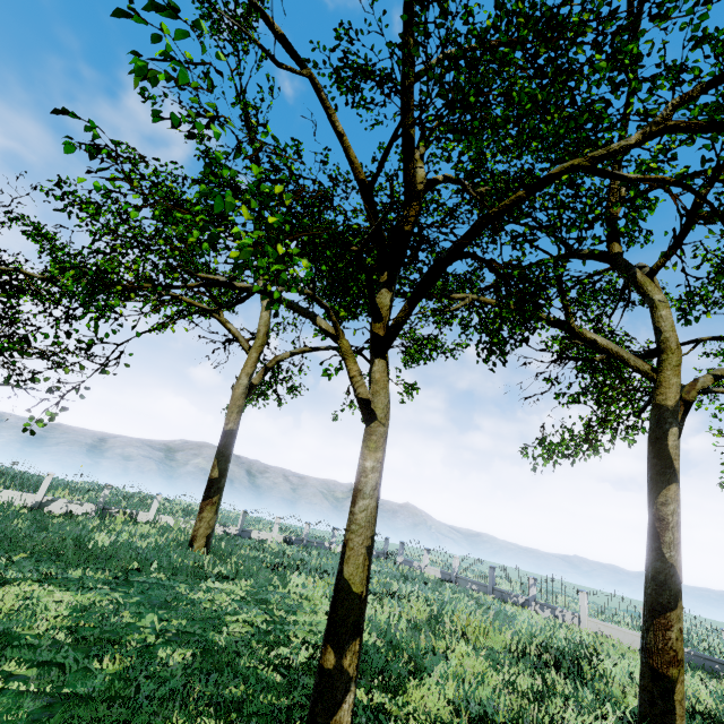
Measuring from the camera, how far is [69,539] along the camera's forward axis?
53.4 feet

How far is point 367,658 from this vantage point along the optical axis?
998cm

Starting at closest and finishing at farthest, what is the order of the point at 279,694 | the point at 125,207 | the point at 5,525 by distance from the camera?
the point at 125,207, the point at 279,694, the point at 5,525

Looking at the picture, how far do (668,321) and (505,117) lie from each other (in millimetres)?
9367

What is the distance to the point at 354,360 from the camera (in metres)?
9.72

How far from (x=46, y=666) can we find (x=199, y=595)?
650 centimetres

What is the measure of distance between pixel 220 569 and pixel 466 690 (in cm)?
1182

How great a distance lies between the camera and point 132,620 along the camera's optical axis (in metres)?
9.57

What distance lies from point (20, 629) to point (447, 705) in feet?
31.7

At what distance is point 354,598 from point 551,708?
6526 millimetres

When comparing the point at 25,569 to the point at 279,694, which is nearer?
the point at 279,694

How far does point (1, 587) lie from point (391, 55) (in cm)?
1960

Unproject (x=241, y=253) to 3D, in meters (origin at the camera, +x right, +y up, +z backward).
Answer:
(-1.25, 1.12, -3.76)

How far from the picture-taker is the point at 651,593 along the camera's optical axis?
9484mm

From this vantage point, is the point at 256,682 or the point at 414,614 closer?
the point at 256,682

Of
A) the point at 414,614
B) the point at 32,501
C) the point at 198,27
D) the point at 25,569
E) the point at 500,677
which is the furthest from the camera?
the point at 32,501

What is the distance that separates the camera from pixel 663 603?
924cm

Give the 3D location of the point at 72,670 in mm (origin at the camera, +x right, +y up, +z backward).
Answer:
(-5399, -5758, -6762)

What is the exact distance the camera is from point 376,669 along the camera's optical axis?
968 centimetres

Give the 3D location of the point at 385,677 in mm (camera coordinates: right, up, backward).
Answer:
(579, -7867, -9039)

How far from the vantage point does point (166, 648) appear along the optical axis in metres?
8.44

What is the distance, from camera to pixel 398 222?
8219 mm

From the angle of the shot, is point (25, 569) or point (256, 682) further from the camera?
point (25, 569)
